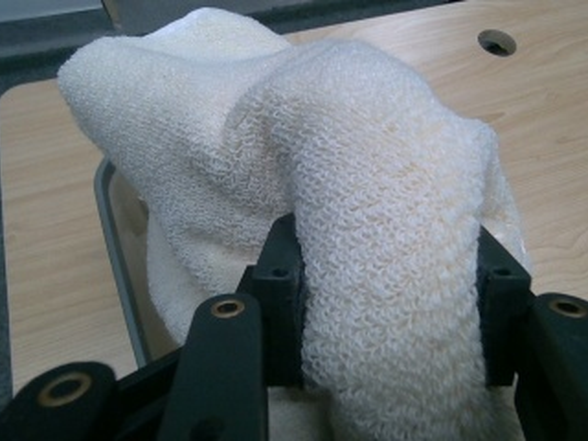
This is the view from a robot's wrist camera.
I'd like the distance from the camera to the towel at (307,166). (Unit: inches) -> approximately 3.5 in
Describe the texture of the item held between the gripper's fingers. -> Nubby and looped
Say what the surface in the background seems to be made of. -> It seems to be made of wood or a wood-look laminate.
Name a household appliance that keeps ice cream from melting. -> A freezer
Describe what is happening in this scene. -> A black gripper is holding a bunched-up, cream-colored cloth between its two fingers. Beneath the cloth is a container with a gray rim, resting on a light wood-look surface. A round hole is visible in that surface toward the upper right.
